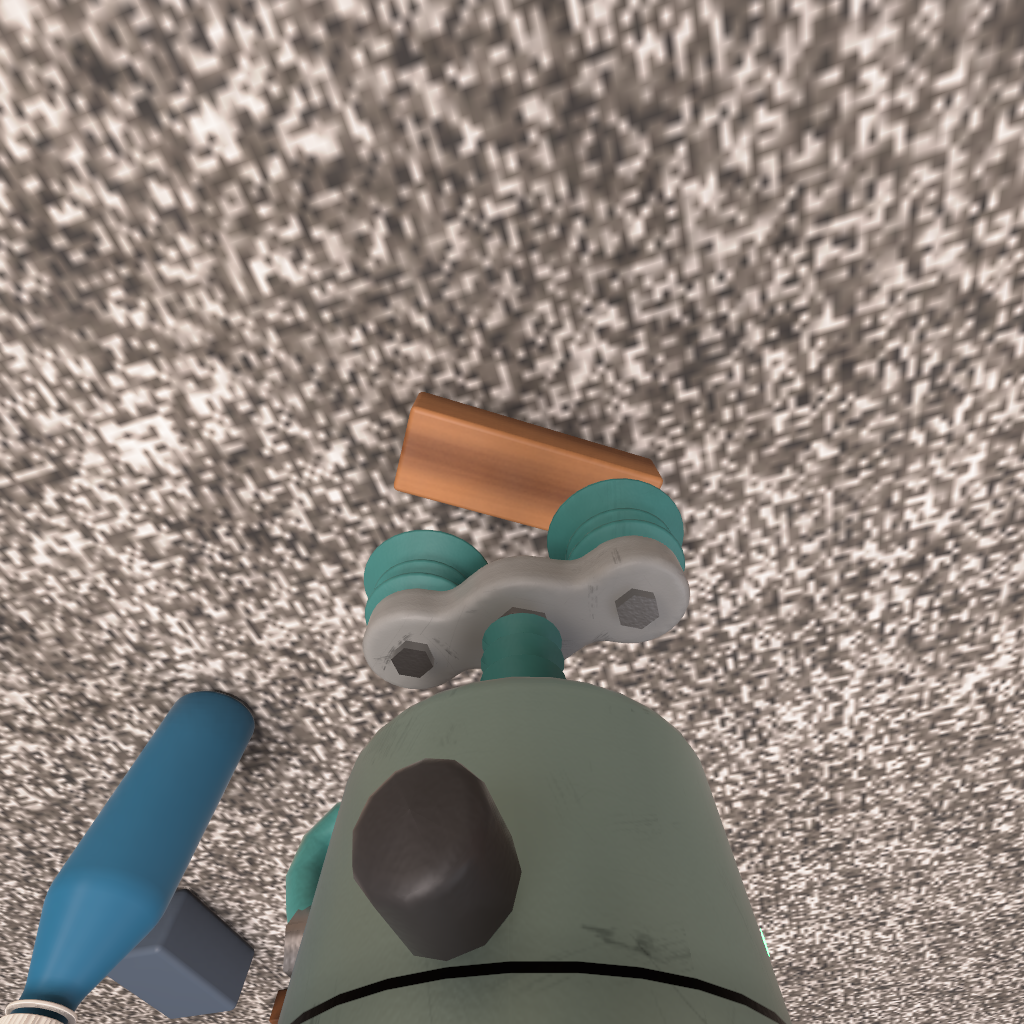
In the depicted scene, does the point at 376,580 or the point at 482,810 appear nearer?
the point at 482,810

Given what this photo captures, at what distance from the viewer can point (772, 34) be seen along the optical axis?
0.222 meters

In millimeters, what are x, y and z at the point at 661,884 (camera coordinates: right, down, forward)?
(13, 33, 48)

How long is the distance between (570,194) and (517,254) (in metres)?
0.035

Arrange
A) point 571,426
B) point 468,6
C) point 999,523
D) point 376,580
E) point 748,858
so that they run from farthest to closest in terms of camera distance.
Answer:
point 748,858
point 999,523
point 571,426
point 468,6
point 376,580

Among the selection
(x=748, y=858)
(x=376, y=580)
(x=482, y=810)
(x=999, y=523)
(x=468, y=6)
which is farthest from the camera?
(x=748, y=858)

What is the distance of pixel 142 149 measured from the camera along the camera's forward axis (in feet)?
0.789

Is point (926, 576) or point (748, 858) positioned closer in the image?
point (926, 576)

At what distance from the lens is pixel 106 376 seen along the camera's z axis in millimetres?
290

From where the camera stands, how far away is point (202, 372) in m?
0.289

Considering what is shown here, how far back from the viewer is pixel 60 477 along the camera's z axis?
31.9 cm

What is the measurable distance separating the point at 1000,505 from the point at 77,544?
0.580 m

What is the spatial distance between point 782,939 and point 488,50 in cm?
83.1

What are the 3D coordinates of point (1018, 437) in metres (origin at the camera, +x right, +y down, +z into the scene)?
(0.293, -0.043, 0.309)

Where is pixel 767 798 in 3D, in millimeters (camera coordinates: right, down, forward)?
(226, 254, 474)

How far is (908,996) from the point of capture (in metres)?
0.673

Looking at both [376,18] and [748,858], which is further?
[748,858]

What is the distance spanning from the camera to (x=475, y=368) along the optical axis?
289 mm

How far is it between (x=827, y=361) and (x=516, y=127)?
0.197 metres

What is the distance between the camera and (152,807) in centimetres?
32.5

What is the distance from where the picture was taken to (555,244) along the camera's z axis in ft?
0.852

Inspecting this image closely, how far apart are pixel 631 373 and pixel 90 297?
0.920 ft

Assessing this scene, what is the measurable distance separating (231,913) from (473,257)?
686mm
